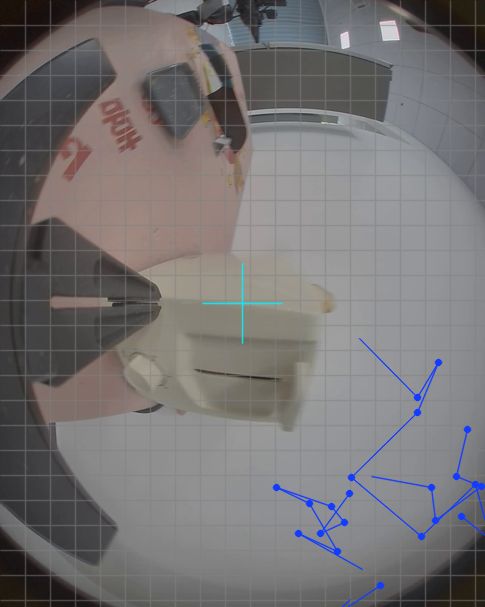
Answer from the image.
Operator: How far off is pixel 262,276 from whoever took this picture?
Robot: Depth: 12.5 cm.
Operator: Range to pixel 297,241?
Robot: I'd estimate 44.2 cm.
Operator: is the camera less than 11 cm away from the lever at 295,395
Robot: Yep
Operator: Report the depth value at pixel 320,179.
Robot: The camera is 55.4 cm from pixel 320,179.
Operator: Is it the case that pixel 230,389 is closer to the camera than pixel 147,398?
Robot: Yep
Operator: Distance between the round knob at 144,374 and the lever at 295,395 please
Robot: About 10.2 cm.
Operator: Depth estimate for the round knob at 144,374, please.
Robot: About 10.2 cm.
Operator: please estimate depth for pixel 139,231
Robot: Around 14.5 cm.
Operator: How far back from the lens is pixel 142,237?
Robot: It's roughly 15.0 cm from the lens.
